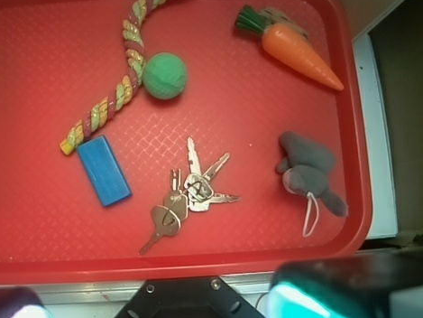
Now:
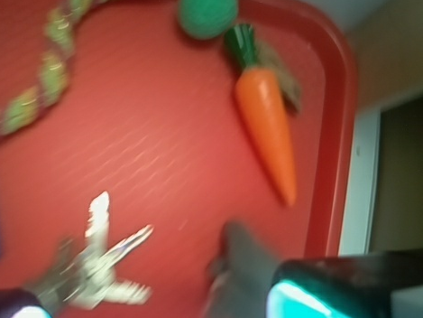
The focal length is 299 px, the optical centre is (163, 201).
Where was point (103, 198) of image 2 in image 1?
[189, 141]
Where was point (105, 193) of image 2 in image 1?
[190, 138]
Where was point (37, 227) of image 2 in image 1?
[150, 171]
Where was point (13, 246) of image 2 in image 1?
[136, 188]
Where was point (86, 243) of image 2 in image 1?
[187, 172]
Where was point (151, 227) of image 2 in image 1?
[227, 154]
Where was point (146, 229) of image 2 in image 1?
[225, 156]
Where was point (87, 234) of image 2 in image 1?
[187, 166]
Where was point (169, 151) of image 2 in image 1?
[226, 99]
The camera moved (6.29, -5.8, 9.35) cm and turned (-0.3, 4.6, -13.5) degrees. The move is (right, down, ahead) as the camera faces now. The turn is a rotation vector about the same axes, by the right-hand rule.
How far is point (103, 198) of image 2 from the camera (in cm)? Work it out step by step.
In image 1: (189, 141)
Lens distortion: small
Without the rotation = (189, 141) rotated by (0.3, -4.6, 13.5) degrees = (179, 145)
Parallax in x = 179 - 103 = 76 px
Pixels from centre = 179 - 163 = 16 px
Depth = (focal length · move right - pixels from centre · move ahead) / parallax = (299 · 6.29 - 16 · 9.35) / 76 = (1880.71 - 149.6) / 76 = 1731.11 / 76 = 22.8 cm
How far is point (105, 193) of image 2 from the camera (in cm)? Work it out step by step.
In image 1: (190, 138)
Lens distortion: small
Without the rotation = (190, 138) rotated by (0.3, -4.6, 13.5) degrees = (180, 142)
Parallax in x = 180 - 105 = 75 px
Pixels from centre = 180 - 163 = 17 px
Depth = (focal length · move right - pixels from centre · move ahead) / parallax = (299 · 6.29 - 17 · 9.35) / 75 = (1880.71 - 158.95) / 75 = 1721.76 / 75 = 23.0 cm
